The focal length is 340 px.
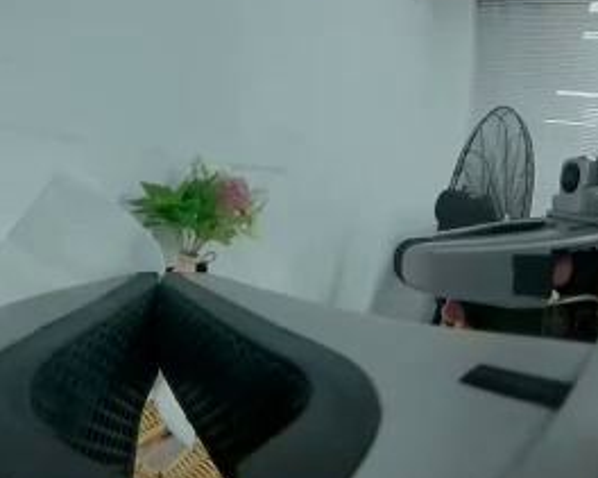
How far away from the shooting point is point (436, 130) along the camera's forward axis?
2378 millimetres

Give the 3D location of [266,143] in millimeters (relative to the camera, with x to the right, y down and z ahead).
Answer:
(-80, -253, 934)

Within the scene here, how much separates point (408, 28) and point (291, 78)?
125.2 cm

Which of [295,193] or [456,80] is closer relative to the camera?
[295,193]

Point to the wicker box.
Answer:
(182, 467)

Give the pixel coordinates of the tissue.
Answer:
(57, 225)

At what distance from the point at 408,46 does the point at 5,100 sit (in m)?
2.012

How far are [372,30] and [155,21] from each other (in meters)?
1.141

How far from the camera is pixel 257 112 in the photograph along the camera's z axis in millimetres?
861

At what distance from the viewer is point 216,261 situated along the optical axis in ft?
3.019

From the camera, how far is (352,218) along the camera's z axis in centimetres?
163.7

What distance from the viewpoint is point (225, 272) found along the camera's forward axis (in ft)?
3.198

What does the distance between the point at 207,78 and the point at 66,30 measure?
344 millimetres

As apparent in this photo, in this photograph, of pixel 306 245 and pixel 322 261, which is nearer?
pixel 306 245

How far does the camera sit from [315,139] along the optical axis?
1160mm

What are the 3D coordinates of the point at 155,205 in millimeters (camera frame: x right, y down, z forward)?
(-245, -50, 574)

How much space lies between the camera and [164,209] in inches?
23.02

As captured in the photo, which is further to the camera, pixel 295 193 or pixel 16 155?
pixel 295 193

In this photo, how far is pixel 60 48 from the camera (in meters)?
0.387
